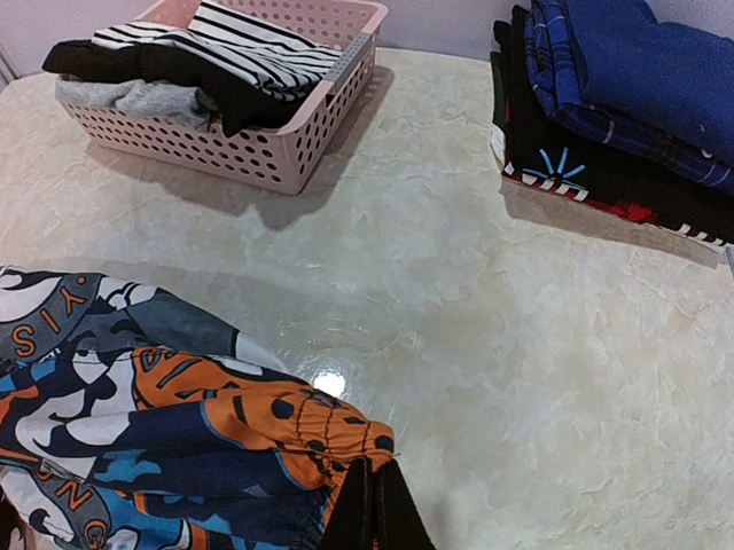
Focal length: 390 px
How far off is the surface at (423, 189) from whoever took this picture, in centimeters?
About 32.1 cm.
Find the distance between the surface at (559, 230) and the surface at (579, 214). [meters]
About 0.032 m.
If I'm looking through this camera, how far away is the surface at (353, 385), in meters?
About 0.251 m.
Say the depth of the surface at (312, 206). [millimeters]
About 312 mm.
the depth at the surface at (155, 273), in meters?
About 0.286 m.
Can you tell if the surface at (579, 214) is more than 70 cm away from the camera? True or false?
False.
